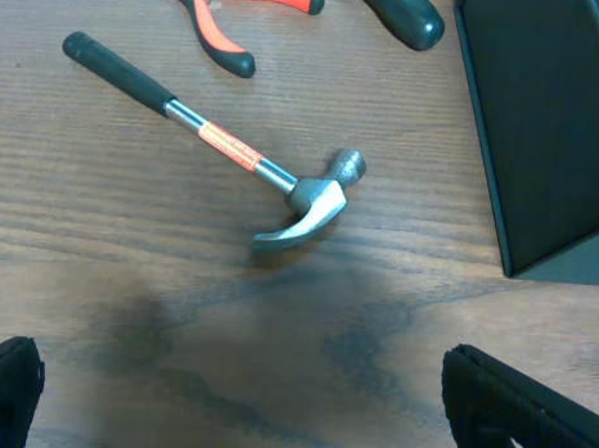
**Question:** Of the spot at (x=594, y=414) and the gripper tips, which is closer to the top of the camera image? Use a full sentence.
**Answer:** The gripper tips are nearer the top of the camera image than the spot at (x=594, y=414).

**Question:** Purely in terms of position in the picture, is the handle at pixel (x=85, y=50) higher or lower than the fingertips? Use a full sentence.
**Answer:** In the picture, the handle at pixel (x=85, y=50) appears higher than the fingertips.

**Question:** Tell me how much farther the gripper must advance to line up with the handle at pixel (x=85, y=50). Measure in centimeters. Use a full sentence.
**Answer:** Projected onto the approach axis, the distance from the fingertips to the handle at pixel (x=85, y=50) comes to 18 centimeters.

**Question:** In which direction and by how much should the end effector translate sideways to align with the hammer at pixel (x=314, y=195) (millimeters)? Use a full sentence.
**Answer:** The arm's lateral step to align the jaws with the hammer at pixel (x=314, y=195) is 31 millimeters to the right.

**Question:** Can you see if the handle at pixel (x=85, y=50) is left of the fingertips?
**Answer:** yes

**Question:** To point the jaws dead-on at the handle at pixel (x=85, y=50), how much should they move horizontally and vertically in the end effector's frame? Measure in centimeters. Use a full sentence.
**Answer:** The gripper should go 9 centimeters to the left and 5 centimeters up.

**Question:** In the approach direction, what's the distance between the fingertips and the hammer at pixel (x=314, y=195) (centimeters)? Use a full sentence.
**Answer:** The hammer at pixel (x=314, y=195) lies ahead of the gripper tips, along the gripper axis, by 10 centimeters.

